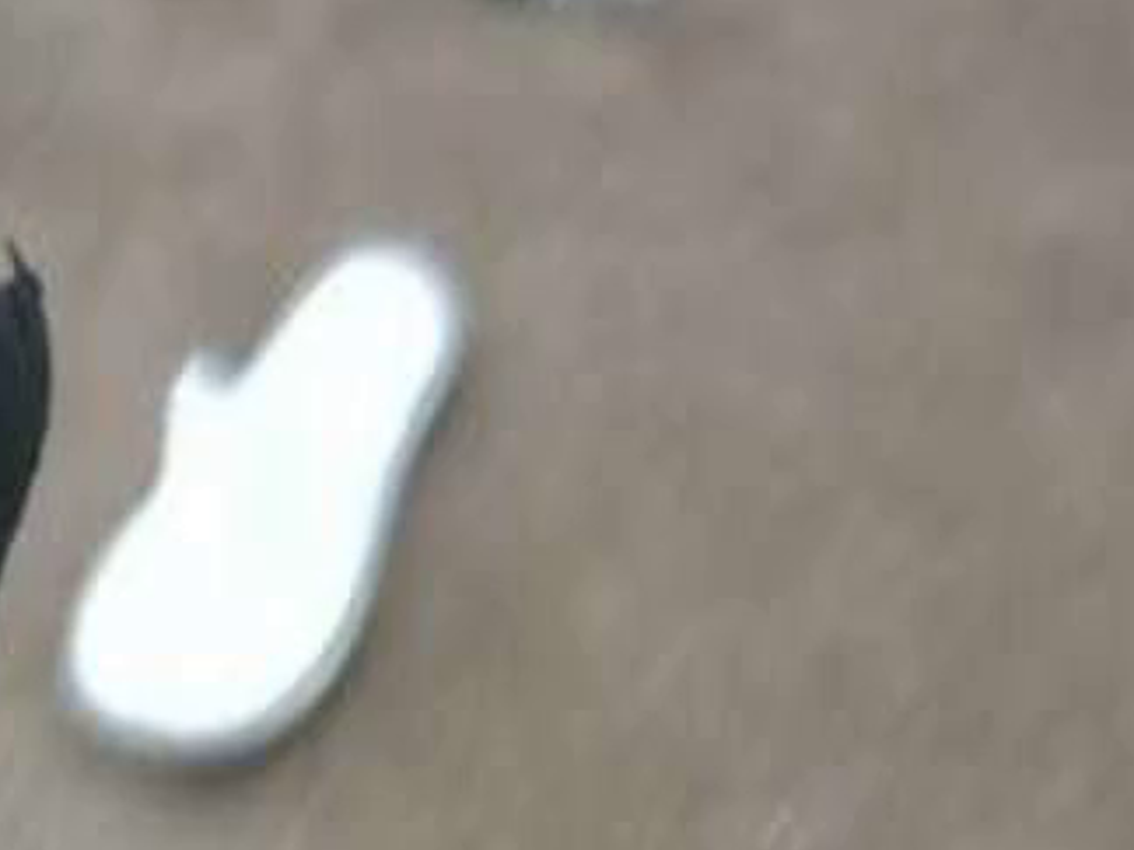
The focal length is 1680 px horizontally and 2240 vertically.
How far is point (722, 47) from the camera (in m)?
1.092
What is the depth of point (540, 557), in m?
0.752
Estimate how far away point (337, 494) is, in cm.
72.4
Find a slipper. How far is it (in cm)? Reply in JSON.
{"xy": [222, 613], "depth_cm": 66.5}
